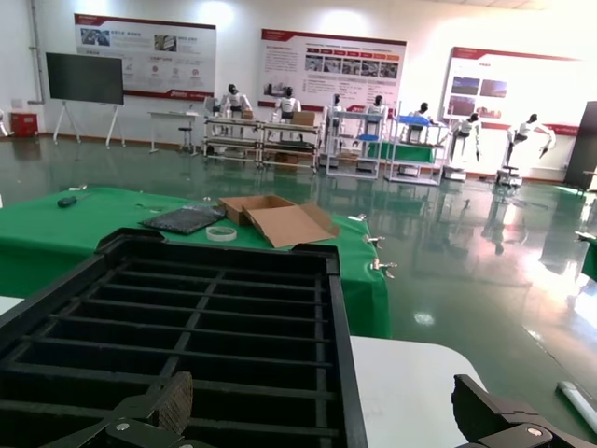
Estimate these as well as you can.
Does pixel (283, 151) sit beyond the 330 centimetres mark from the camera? yes
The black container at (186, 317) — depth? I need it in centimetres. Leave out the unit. 42.8
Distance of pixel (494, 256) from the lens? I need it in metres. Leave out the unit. 3.882
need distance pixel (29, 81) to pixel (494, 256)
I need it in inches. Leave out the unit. 335.9
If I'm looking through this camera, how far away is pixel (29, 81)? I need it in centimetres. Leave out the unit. 698.2
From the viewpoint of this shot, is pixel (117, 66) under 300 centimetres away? no
